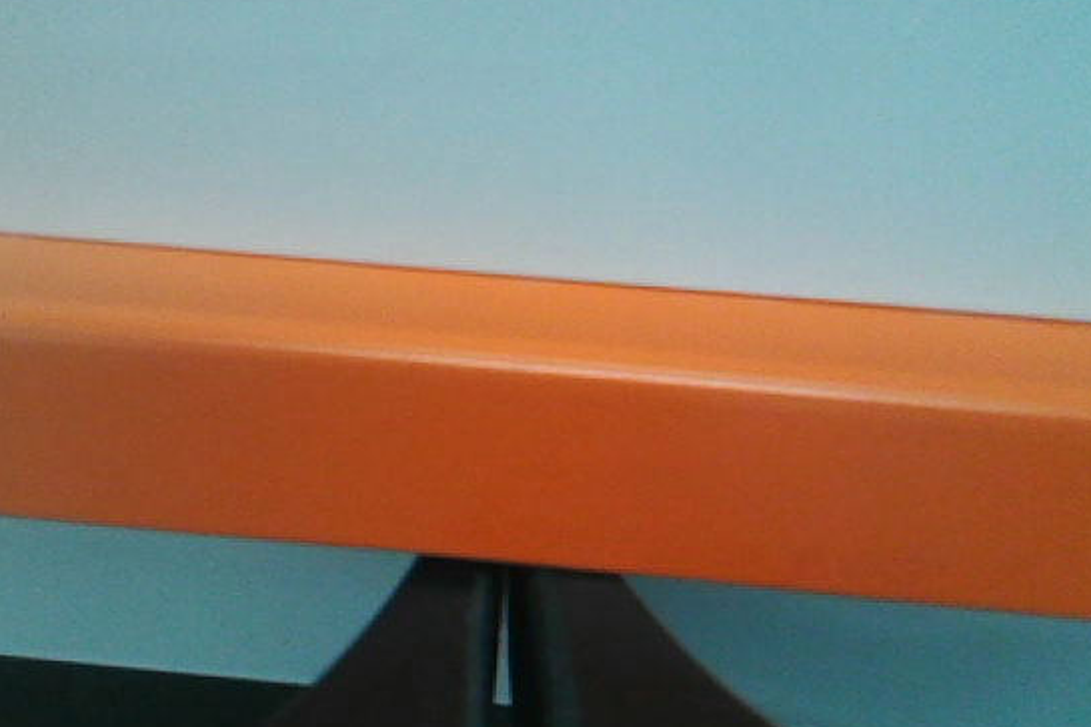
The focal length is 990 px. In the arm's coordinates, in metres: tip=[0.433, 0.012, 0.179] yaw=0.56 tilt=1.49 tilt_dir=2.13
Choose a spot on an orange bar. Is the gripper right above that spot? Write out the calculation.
Orange bar: pixel (857, 449)
Going straight down, the gripper lands at: (517, 553)
Gap right in the image ≈ 0.029 m
Gap up in the image ≈ -0.022 m, after correcting for the viewing angle (in raw pixels, the point is above the landing spot)
Image right, in the arm's axes = (cos(yaw), sin(yaw)) = (cos(0.56), sin(0.56)) = (0.847, 0.531)
Image up, in the arm's axes = (-sin(yaw), cos(yaw)) = (-0.531, 0.847)
Move = gap right × image right + gap up × image up = 0.029 × (0.847, 0.531) + (-0.022) × (-0.531, 0.847) = (0.036, -0.003) m
Goal = tip + move = (0.433, 0.012) + (0.036, -0.003) = (0.469, 0.009) m
Distance to move = √(0.036² + (-0.003)²) = 0.036 m
Lined up (within 0.02 m)? 0.036 ≥ 0.02, so no
